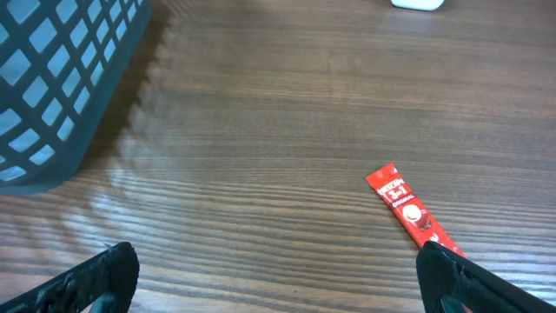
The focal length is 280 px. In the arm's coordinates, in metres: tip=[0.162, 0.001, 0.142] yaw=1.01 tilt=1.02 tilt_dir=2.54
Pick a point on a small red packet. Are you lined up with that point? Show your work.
Small red packet: pixel (426, 230)
Going straight down, the gripper lands at: (264, 301)
Offset right in the picture ≈ 0.148 m
Offset up in the picture ≈ 0.059 m
Picture right, in the arm's axes = (cos(yaw), sin(yaw)) = (cos(1.01), sin(1.01)) = (0.532, 0.847)
Picture up, in the arm's axes = (-sin(yaw), cos(yaw)) = (-0.847, 0.532)
Move = offset right · picture right + offset up · picture up = 0.148 · (0.532, 0.847) + 0.059 · (-0.847, 0.532) = (0.029, 0.157) m
Target = tip + move = (0.162, 0.001) + (0.029, 0.157) = (0.191, 0.158) m
Length of the move = √(0.029² + 0.157²) = 0.160 m
Lined up (within 0.02 m)? 0.160 ≥ 0.02, so no
